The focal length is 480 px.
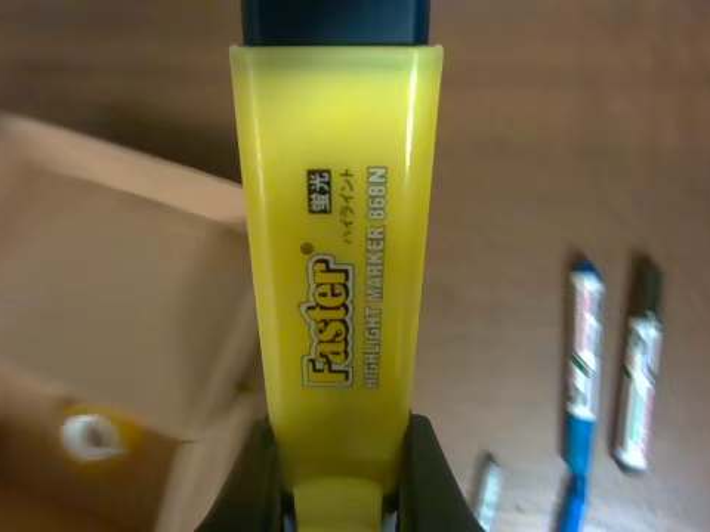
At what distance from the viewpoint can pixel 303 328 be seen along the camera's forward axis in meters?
0.072

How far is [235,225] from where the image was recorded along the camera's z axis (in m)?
0.315

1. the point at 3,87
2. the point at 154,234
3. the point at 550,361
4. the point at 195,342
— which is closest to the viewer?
the point at 195,342

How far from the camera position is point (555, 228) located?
328mm

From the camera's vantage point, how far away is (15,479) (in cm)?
36.6

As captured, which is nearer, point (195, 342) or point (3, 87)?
point (195, 342)

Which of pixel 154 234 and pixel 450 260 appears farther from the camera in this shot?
pixel 450 260

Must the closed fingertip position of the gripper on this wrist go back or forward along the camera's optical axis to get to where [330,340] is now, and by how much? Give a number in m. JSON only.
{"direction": "back", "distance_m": 0.022}

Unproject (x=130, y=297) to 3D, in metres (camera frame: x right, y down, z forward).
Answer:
(-0.135, 0.019, 0.285)

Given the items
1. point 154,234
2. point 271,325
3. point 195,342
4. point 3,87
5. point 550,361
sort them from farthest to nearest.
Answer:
point 3,87, point 550,361, point 154,234, point 195,342, point 271,325

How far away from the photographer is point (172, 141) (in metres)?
0.350

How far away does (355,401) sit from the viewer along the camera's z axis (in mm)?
77

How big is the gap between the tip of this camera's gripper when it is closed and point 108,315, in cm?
23.3

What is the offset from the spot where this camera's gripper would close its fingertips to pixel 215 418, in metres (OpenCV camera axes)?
(-0.071, 0.046, 0.155)

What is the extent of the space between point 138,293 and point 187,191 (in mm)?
70

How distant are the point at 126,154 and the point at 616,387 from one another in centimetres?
35.3

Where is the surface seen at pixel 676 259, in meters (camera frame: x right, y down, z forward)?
(0.214, -0.004, 0.322)

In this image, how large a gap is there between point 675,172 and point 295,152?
1.128ft

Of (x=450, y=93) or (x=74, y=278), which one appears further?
(x=450, y=93)

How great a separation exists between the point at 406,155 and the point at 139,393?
0.250 m

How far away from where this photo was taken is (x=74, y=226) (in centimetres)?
30.4

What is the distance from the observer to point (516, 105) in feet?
1.076

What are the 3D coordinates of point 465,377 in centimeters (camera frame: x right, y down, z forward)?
(7.7, 7.8, 33.6)

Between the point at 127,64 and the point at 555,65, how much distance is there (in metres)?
0.307

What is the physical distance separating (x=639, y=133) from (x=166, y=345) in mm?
330

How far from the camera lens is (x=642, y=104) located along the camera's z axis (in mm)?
321

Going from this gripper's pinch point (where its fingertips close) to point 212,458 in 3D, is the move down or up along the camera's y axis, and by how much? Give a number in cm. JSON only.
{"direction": "down", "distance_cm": 8.0}
